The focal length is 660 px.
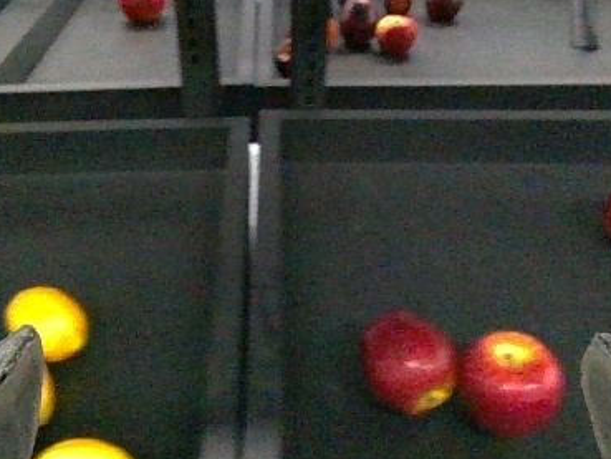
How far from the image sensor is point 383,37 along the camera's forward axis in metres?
1.19

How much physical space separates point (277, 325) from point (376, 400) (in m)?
0.12

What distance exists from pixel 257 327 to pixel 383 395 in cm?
12.2

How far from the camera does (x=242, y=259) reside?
2.117 feet

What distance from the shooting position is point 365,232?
31.68 inches

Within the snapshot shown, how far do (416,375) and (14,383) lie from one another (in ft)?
1.65

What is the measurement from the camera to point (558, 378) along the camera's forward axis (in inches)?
21.66

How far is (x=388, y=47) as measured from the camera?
1.19 m

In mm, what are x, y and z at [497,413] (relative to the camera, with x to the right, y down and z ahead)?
(152, 146, 540)

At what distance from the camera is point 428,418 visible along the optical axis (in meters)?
0.58

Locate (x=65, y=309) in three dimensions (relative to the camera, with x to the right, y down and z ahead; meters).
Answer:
(-0.232, 0.077, 0.623)

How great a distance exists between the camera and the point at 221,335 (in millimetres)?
554

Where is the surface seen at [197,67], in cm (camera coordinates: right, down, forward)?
(-14.5, -21.8, 87.2)

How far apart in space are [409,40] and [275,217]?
2.053 ft

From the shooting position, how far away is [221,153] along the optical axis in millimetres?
887

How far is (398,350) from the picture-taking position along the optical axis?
22.65 inches
